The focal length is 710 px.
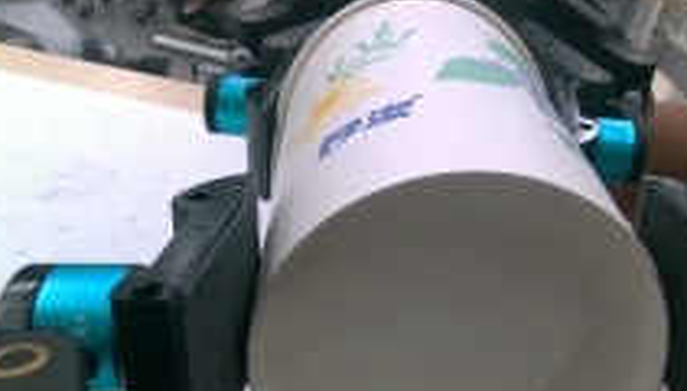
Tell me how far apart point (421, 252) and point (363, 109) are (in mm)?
29

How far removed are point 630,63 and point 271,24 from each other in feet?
0.337

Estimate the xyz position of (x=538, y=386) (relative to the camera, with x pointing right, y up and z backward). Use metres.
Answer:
(0.024, -0.023, -0.085)

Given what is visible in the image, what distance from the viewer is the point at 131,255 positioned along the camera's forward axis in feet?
1.114

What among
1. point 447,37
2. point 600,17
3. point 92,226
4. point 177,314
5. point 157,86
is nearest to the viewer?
point 177,314

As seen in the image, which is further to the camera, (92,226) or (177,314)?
(92,226)

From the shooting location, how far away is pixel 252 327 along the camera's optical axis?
0.279 ft

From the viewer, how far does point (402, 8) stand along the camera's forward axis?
162 millimetres

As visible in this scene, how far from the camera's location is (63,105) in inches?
19.36

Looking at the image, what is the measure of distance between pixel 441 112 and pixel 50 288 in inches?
2.06

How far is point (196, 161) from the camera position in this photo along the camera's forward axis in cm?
45.2

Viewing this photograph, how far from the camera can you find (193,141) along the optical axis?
481 mm

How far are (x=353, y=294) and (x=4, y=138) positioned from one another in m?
0.402

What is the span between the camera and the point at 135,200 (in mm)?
391

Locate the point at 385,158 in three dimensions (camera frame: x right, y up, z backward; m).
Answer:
(0.005, 0.004, -0.083)

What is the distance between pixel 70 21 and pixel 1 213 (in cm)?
179.7

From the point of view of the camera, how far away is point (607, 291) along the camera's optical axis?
81 millimetres

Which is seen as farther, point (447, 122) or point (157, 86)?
point (157, 86)

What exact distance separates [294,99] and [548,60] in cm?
8.1

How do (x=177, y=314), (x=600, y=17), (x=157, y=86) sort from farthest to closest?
(x=157, y=86), (x=600, y=17), (x=177, y=314)

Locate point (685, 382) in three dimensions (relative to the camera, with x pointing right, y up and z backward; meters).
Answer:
(0.044, -0.024, -0.087)

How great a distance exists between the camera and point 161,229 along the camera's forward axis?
0.368 metres
